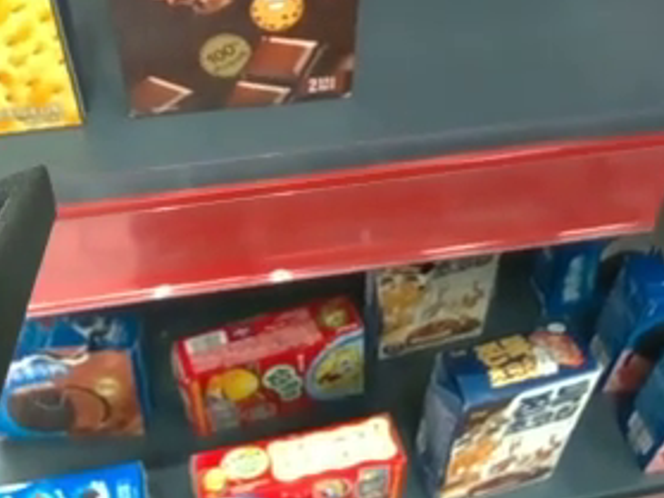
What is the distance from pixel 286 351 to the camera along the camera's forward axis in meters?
0.610

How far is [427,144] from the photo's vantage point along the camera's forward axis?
30.3 cm

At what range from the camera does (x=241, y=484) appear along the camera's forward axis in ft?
1.805

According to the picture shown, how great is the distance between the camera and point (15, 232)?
0.366ft

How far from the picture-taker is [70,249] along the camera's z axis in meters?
0.281

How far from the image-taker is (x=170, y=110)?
304mm

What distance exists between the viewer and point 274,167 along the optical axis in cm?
29.3

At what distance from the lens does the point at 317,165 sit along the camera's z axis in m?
0.296
